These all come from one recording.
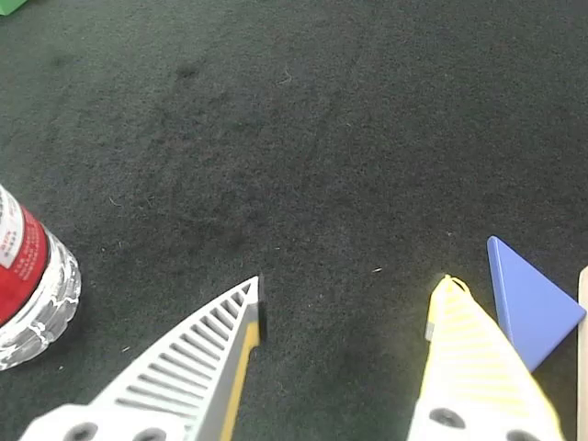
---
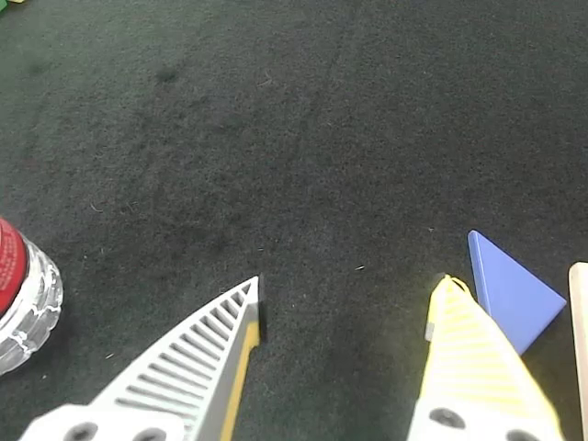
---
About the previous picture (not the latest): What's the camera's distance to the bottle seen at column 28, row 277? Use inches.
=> Estimated at 5.9 inches.
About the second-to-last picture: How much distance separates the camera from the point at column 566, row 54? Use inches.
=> It's about 10.7 inches away.
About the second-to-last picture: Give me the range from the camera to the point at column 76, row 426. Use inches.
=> Looks like 2.9 inches.
